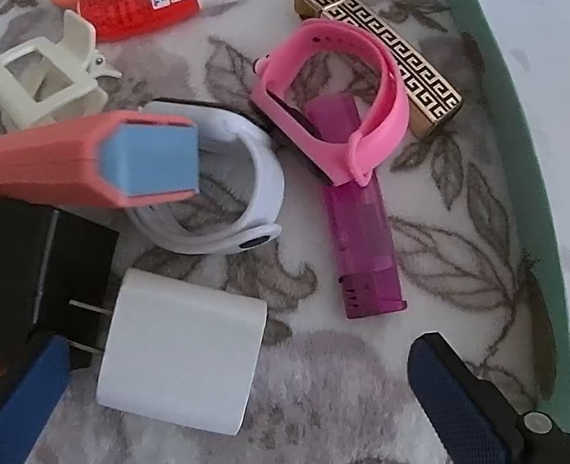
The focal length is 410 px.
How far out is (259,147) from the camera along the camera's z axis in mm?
119

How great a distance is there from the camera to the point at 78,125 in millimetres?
85

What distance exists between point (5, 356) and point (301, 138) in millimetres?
112

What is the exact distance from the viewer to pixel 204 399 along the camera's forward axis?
106mm

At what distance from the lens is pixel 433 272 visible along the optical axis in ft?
0.465

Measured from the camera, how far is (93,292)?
0.121m

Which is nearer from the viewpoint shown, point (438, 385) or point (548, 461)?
point (548, 461)

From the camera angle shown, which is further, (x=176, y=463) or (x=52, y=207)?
(x=176, y=463)

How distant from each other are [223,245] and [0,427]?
7.7cm

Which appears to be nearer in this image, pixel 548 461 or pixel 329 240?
pixel 548 461

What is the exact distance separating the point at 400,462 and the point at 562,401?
0.198 ft

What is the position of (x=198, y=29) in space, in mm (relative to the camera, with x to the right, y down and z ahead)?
(-36, -89, 163)

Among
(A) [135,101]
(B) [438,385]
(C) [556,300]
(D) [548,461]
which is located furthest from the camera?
(A) [135,101]

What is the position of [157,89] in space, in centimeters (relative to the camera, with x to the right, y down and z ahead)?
(-5.1, -5.8, 15.6)

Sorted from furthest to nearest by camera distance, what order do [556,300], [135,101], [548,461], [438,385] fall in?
1. [135,101]
2. [556,300]
3. [438,385]
4. [548,461]

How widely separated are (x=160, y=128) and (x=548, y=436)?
4.31 inches

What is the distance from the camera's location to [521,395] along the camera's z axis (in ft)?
0.430

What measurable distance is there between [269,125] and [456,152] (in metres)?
0.075

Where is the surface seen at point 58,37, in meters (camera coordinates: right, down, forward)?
(-0.109, -0.095, 0.164)

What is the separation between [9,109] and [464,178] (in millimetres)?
174

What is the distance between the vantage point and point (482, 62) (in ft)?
0.486

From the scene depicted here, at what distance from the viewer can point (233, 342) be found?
11.0cm

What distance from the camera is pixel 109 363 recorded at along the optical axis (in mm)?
98
